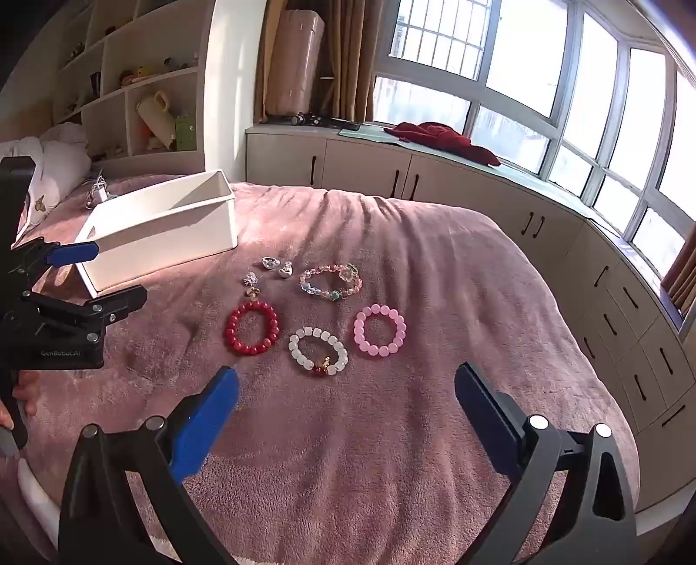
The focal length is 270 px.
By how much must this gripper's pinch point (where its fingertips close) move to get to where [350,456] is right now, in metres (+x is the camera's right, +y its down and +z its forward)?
(0.001, 0.101, 0.059)

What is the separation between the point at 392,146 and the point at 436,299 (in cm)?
84.6

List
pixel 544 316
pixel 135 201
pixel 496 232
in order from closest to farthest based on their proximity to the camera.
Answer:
pixel 544 316 → pixel 135 201 → pixel 496 232

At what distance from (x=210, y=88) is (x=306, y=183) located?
0.599 meters

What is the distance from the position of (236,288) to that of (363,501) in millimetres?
300

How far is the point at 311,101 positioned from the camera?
3.730ft

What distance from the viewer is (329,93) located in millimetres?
1107

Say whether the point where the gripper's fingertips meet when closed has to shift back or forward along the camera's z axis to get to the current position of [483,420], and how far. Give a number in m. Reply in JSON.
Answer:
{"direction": "back", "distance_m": 0.047}

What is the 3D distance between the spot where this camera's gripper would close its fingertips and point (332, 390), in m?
0.138

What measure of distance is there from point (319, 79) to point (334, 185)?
0.640m

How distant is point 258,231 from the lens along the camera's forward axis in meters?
0.458

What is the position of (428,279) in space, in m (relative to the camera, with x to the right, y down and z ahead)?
(0.121, -0.014, 0.388)

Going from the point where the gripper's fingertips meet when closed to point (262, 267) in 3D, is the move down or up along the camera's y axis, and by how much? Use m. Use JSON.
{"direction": "up", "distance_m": 0.069}

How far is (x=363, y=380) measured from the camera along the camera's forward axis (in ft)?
0.862

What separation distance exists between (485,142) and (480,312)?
1.628m

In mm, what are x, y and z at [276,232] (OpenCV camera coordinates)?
(-129, -102, 466)

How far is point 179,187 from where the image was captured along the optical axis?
0.430m

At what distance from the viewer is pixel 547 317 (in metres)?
0.334

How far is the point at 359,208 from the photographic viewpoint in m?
0.564

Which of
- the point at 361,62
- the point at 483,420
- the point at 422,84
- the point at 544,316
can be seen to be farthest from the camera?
the point at 422,84

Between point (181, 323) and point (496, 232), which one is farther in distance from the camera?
point (496, 232)

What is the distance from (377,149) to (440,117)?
31.25 inches

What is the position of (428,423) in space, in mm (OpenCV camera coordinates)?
(74, 123, 215)

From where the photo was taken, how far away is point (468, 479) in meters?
0.166

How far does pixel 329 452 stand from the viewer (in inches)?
7.52

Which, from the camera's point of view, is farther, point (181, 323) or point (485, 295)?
point (485, 295)

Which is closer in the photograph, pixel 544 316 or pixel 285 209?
pixel 544 316
